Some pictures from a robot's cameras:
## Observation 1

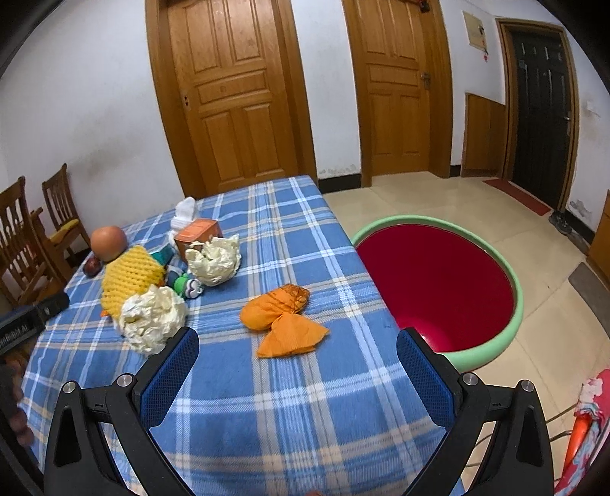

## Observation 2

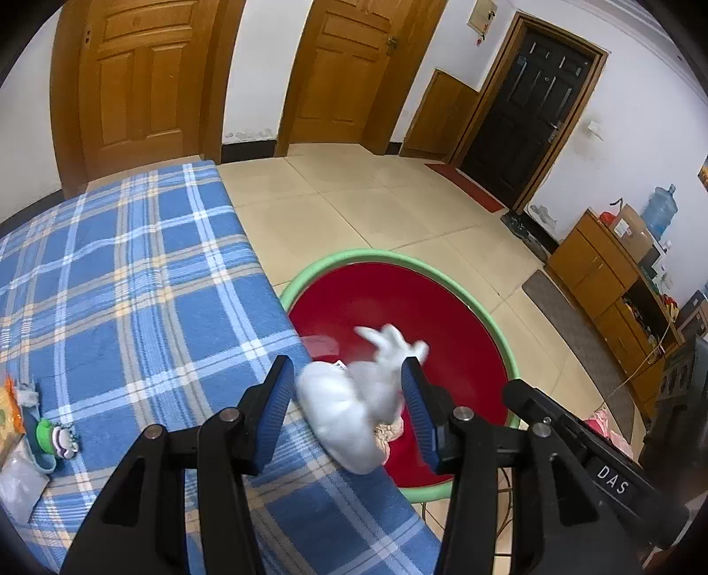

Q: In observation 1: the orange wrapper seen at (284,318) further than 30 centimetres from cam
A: no
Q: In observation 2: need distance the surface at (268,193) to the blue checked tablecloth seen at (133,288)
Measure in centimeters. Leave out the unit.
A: 121.9
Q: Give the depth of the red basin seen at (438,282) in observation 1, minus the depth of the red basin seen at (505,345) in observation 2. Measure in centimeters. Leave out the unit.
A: 10.9
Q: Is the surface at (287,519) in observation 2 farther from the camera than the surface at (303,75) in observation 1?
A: no
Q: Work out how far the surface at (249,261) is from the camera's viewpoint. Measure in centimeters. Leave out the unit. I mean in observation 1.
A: 27.4
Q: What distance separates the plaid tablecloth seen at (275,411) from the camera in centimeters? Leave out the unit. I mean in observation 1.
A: 13.8
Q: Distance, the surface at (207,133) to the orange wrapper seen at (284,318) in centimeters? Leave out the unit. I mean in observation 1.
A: 178.5
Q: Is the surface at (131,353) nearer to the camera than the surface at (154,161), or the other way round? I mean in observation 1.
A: surface at (131,353)
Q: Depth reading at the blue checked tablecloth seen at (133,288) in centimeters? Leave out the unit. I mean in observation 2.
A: 16.0
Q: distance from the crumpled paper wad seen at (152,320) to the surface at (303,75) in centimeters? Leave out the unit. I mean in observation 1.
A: 162.1
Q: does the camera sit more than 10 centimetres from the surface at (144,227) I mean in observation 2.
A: yes
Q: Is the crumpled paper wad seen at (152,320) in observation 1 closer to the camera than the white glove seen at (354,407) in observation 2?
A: no
